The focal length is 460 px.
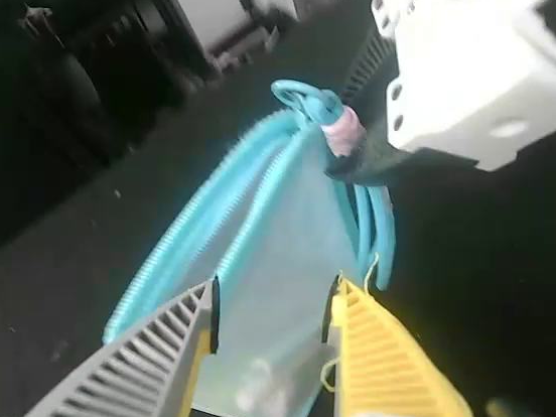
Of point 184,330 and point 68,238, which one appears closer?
point 184,330

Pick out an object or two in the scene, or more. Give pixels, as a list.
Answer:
- zip [184, 250]
- pouch [290, 220]

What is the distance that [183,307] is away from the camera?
117 millimetres

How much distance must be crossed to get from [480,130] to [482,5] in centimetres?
3.4

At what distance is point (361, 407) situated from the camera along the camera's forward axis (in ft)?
0.28

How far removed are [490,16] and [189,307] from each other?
11.0cm

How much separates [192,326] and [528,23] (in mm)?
109

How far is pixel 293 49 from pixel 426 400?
1.968 feet

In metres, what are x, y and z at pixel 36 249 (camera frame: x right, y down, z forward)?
(-0.312, 0.053, 0.581)

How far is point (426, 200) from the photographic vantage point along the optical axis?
407 millimetres

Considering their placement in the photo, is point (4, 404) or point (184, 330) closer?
point (184, 330)

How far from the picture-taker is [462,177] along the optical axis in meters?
0.41

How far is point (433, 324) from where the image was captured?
1.118 ft

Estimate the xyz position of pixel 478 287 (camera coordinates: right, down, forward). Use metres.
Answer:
(0.148, 0.059, 0.346)

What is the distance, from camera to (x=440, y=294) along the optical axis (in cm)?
35.3

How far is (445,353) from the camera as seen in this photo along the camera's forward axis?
12.82 inches

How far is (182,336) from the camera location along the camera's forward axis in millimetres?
109

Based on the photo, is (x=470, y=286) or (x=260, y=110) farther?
(x=260, y=110)
